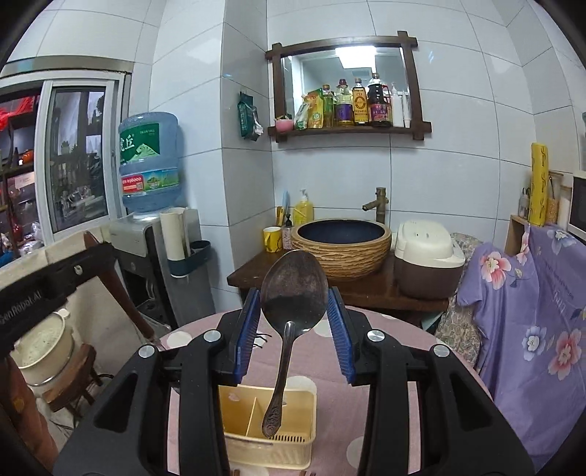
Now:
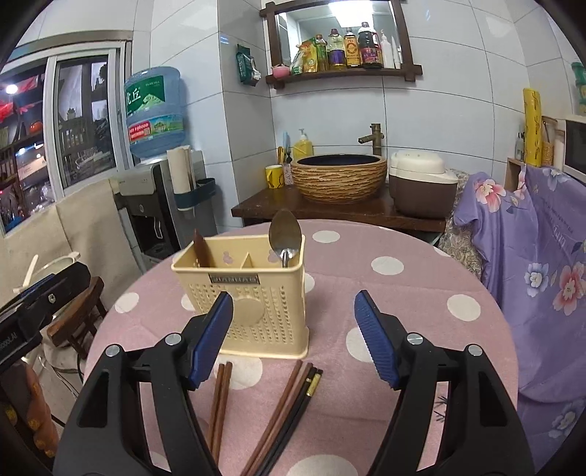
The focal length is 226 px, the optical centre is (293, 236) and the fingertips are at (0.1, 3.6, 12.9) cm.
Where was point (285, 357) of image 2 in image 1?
[289, 468]
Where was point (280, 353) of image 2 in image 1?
[284, 464]
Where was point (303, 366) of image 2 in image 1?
[307, 474]
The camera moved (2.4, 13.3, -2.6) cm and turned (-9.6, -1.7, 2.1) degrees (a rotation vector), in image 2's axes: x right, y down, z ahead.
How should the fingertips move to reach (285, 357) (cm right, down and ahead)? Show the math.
Same point in image 1: (289, 468)
Lens distortion: too large to triangulate
Depth ≈ 26.9 cm
Right of the camera ≈ -1.2 cm
Down from the camera ≈ 16.2 cm
From the fingertips = (right, down, depth) - fingertips = (-1.2, 16.2, 26.9) - (0.1, 3.6, 12.9) = (-1.3, 12.6, 14.0) cm
Between the fingers? no
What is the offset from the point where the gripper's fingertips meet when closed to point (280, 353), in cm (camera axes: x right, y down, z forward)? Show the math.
Same point in image 1: (284, 464)
Lens distortion: too large to triangulate
Depth ≈ 26.9 cm
Right of the camera ≈ -1.8 cm
Down from the camera ≈ 15.5 cm
From the fingertips = (right, down, depth) - fingertips = (-1.8, 15.5, 26.9) - (0.1, 3.6, 12.9) = (-1.9, 11.9, 14.0) cm
Between the fingers? no
